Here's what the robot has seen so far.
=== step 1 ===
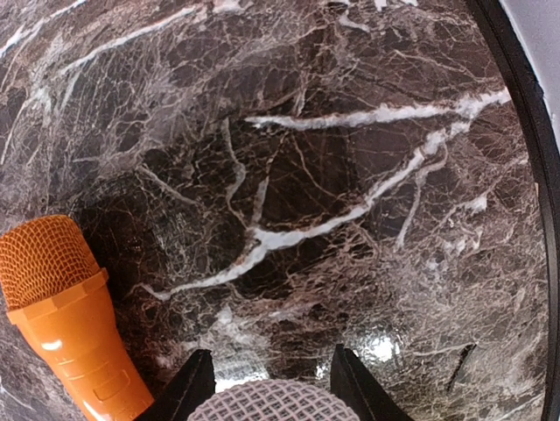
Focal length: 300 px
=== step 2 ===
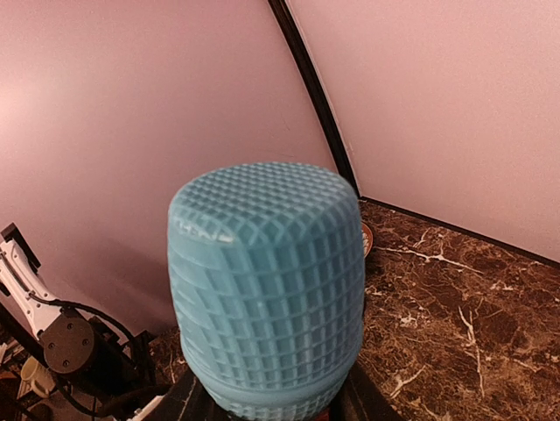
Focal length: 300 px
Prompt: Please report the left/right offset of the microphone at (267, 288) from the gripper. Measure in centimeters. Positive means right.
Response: -0.1

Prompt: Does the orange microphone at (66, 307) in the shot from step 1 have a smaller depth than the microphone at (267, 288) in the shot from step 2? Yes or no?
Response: no

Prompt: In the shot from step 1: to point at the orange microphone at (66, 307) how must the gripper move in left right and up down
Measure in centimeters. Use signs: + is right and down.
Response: (-7.4, -1.9)

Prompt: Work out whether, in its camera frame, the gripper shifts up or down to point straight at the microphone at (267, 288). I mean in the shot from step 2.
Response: up

